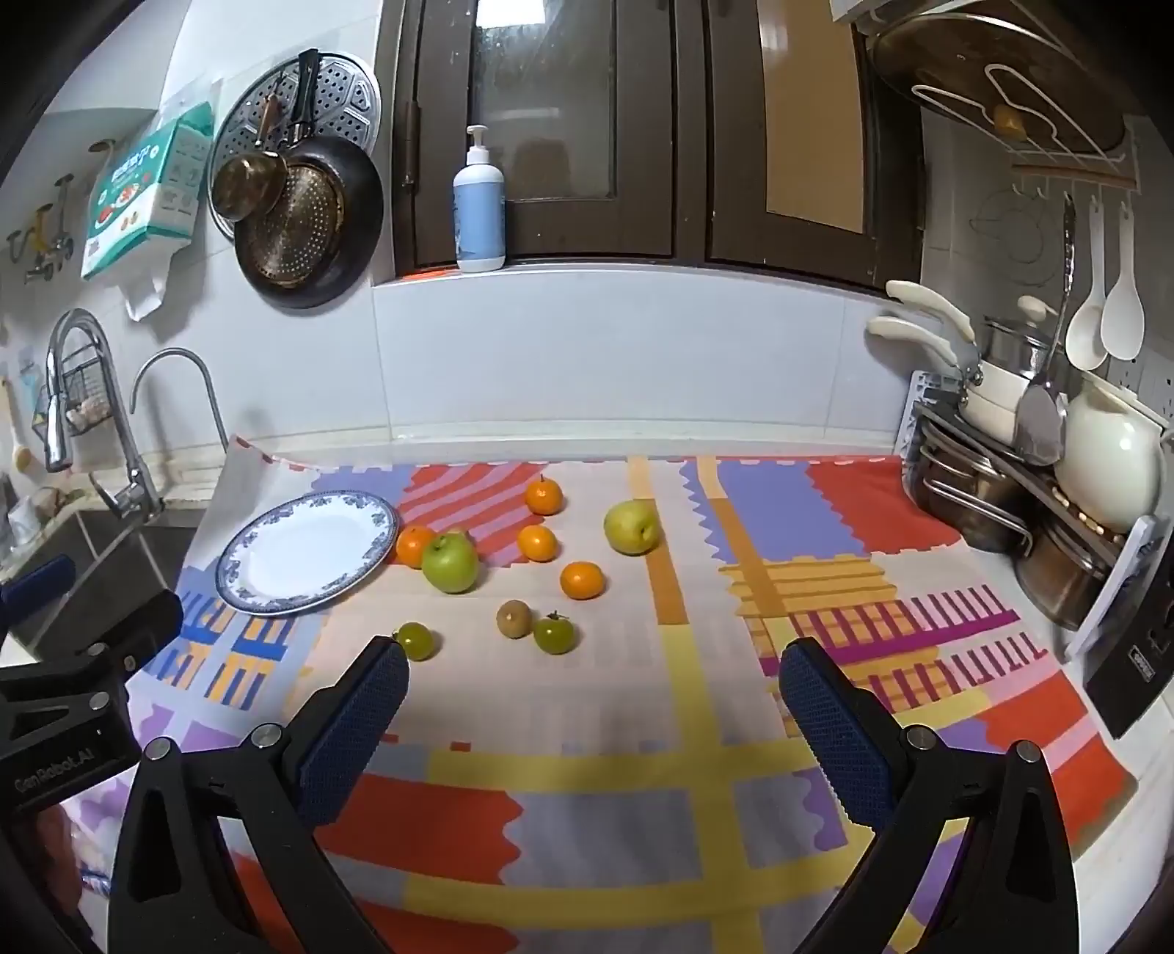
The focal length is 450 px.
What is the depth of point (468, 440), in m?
0.55
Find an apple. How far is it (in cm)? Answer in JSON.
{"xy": [629, 525], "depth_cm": 40.2}
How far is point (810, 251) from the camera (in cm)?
49.5
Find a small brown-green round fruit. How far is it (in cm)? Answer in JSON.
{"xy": [515, 617], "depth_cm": 32.3}
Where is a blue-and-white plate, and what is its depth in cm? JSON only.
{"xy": [315, 544], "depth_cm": 42.1}
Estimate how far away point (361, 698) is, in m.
0.08
